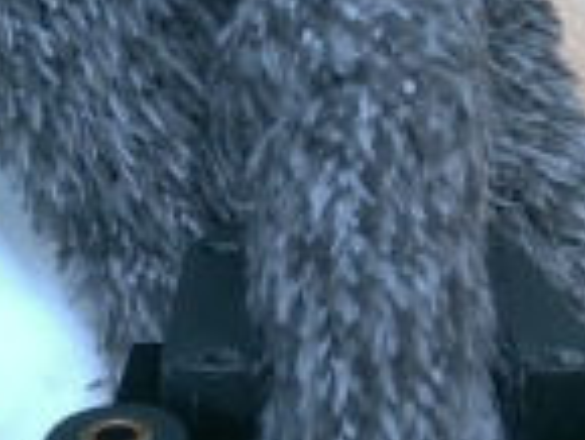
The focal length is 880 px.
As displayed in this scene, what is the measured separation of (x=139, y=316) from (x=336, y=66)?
0.115 ft

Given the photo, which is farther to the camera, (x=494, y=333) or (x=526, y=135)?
(x=526, y=135)

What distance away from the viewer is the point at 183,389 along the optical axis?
0.245 feet

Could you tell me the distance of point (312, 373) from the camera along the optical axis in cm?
7.4

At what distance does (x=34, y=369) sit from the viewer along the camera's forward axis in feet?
0.33

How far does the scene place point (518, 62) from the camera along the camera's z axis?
0.408 ft

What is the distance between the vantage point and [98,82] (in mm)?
102

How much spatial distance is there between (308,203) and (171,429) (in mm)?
25

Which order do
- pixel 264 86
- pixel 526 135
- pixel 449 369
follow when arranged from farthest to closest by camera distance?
pixel 526 135 → pixel 264 86 → pixel 449 369

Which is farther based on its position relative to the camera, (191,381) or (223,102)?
(223,102)

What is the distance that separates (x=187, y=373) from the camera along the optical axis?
0.244 feet

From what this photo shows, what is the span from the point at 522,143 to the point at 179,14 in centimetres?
4.8

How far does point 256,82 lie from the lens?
94 mm

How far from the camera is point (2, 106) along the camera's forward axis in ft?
0.34

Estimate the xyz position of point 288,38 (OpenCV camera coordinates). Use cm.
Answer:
(0.0, -1.9, 9.3)

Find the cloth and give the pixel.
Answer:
[332,167]

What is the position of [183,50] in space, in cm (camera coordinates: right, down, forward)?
(-1.3, -1.9, 10.1)
